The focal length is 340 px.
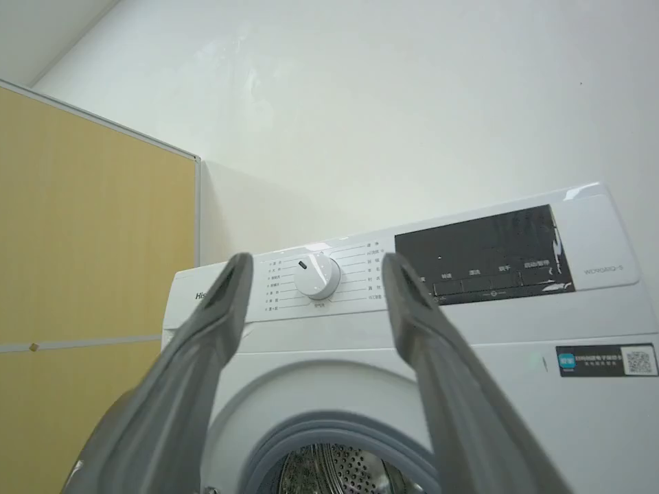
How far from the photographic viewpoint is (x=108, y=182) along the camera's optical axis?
36.34 inches

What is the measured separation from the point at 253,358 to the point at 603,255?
0.401 meters

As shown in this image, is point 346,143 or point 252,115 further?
point 252,115

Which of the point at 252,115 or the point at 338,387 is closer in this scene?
the point at 338,387

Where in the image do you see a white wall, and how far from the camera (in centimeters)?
(390, 103), 88.7 centimeters

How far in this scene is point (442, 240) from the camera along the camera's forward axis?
35.8 centimetres

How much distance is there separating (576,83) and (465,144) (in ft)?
0.777

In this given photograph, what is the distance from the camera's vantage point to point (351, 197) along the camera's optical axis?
35.58 inches

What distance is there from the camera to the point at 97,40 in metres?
1.771

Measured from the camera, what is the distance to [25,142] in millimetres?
757

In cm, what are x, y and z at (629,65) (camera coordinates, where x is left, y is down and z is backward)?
(-58.0, -35.1, -64.6)

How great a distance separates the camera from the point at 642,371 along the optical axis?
0.861 ft

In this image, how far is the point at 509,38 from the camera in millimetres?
765

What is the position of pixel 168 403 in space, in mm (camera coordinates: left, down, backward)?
(30, 29, -60)

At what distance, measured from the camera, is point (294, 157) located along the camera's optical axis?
1015 mm

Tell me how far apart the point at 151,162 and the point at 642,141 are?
1.225 metres

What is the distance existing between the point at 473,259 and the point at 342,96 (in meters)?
0.775

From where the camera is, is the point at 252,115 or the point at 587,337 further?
the point at 252,115
